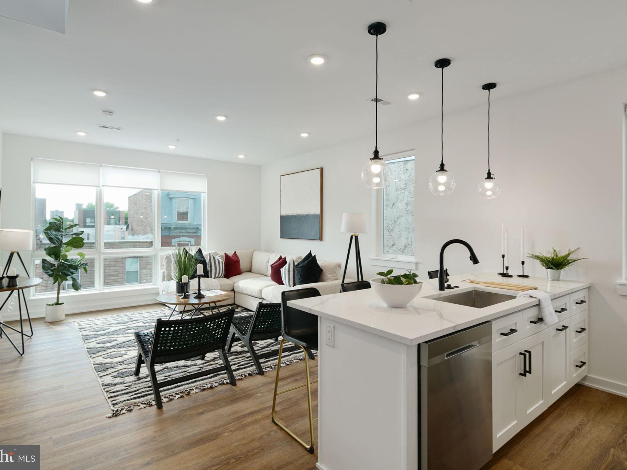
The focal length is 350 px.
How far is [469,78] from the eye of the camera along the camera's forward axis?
3080mm

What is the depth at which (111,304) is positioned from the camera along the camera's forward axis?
19.3ft

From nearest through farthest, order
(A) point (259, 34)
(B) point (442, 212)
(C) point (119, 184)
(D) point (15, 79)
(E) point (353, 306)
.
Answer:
(E) point (353, 306), (A) point (259, 34), (D) point (15, 79), (B) point (442, 212), (C) point (119, 184)

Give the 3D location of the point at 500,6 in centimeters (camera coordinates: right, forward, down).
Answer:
(111, 209, -136)

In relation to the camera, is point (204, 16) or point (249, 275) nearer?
point (204, 16)

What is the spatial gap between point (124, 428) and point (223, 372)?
1.03 m

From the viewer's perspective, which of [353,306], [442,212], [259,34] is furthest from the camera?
[442,212]

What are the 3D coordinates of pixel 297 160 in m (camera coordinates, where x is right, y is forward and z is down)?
(-0.29, 6.38, -1.34)

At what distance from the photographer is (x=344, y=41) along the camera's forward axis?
251cm

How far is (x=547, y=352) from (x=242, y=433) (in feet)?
6.94

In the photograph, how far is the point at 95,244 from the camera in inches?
229

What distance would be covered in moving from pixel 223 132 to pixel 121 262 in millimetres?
3013

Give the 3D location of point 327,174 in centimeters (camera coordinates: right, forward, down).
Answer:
(23, 569, -97)

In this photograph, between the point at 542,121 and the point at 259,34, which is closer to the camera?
the point at 259,34

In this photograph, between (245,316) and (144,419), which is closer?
(144,419)

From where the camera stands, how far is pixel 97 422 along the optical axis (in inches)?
98.0

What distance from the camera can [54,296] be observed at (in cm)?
547

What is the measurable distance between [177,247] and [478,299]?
538 cm

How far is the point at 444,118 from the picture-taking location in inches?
160

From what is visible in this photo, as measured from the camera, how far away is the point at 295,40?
2.50 m

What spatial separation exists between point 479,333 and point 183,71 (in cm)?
296

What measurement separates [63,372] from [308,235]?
3.75 m

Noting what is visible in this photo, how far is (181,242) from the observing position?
6628mm
